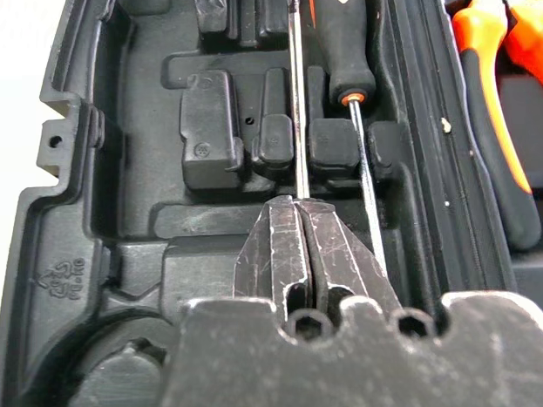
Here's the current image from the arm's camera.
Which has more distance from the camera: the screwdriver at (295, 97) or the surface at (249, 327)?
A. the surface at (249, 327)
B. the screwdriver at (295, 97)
B.
